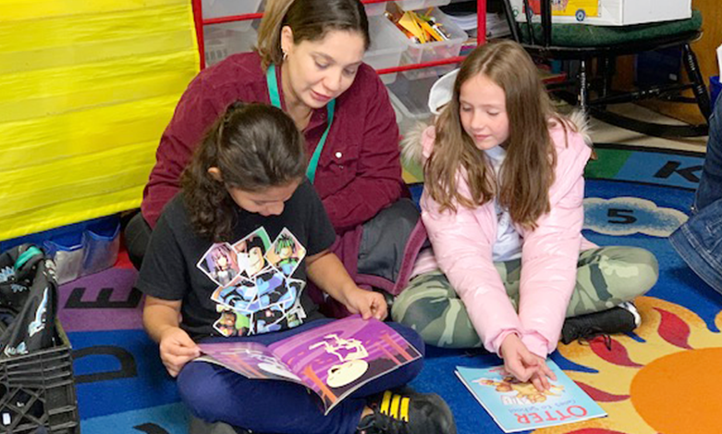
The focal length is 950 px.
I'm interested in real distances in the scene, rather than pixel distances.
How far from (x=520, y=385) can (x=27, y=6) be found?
3.93ft

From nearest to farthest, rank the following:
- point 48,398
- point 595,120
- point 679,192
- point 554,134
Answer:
point 48,398
point 554,134
point 679,192
point 595,120

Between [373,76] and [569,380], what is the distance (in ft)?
2.36

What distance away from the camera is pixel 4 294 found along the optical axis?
4.79ft

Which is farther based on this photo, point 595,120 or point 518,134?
point 595,120

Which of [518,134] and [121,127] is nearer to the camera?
[518,134]

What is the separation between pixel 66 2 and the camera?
1934 mm

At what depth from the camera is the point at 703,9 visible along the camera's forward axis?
10.4 feet

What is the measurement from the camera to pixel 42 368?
1.27 metres

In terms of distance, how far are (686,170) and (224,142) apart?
1.69 m

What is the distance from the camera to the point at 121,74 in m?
2.06

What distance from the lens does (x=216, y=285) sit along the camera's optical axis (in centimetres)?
154

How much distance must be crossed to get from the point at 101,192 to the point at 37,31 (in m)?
0.38

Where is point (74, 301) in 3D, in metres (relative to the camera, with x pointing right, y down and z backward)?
(-0.62, 0.18, -2.07)

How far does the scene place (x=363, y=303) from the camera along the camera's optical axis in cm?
157

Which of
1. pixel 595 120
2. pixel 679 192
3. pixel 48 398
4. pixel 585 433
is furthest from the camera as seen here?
pixel 595 120

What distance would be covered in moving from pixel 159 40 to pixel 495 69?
79cm

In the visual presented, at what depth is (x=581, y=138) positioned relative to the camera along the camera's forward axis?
6.04ft

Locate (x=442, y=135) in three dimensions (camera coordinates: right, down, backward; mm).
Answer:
(156, -155, -1816)

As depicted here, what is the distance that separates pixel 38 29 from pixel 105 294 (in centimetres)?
58

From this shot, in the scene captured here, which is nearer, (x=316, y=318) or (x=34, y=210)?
(x=316, y=318)

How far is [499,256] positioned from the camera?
190 centimetres

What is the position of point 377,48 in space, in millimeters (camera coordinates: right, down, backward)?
(46, -462, -2615)
